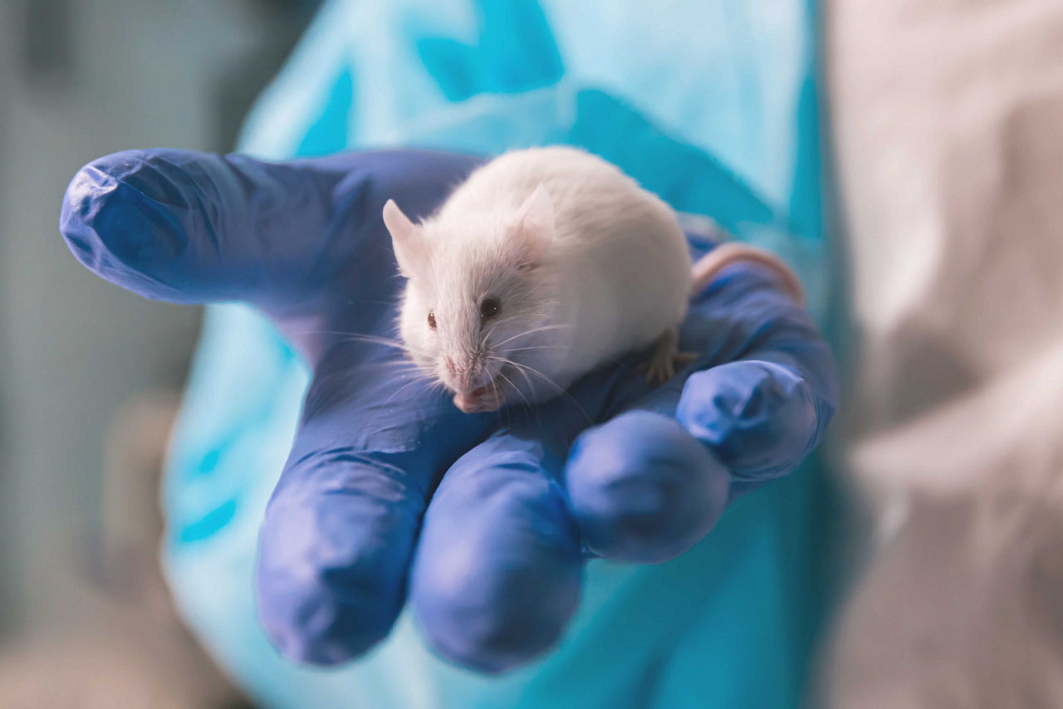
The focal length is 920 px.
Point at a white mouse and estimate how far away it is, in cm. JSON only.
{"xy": [543, 277], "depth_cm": 13.9}
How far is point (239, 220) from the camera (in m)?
0.139
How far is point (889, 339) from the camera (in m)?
0.179
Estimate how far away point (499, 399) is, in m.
0.135
